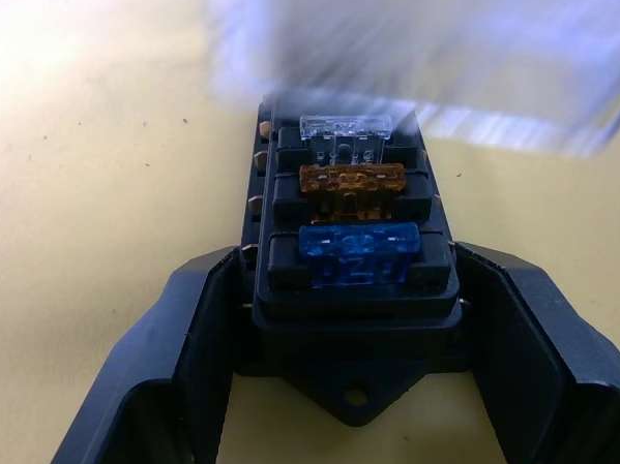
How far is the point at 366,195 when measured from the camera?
8.7cm

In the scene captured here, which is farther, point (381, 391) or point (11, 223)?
point (11, 223)

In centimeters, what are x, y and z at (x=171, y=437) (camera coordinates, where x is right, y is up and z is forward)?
(-2.1, -3.1, 6.1)

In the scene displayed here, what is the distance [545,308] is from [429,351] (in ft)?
0.077

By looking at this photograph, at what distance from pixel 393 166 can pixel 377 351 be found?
0.040m

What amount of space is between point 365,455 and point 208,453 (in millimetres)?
32

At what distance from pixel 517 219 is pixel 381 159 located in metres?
0.046

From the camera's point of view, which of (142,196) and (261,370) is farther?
(142,196)

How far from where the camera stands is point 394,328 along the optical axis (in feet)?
0.245

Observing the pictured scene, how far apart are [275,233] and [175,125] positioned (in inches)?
3.50

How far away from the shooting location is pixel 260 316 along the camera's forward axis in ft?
0.250

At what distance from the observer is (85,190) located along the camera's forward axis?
0.430 ft

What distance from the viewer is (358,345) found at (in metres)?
0.078

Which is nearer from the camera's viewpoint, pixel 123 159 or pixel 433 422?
pixel 433 422

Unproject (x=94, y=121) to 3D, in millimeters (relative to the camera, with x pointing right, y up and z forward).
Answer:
(-84, 43, 156)

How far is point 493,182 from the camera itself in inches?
4.82

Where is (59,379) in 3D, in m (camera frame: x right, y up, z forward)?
(-0.057, -0.034, 0.092)

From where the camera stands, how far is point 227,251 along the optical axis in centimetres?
8.5

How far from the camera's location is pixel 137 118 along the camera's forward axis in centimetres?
15.5

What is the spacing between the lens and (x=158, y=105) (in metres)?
0.159

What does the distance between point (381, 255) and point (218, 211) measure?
0.206ft
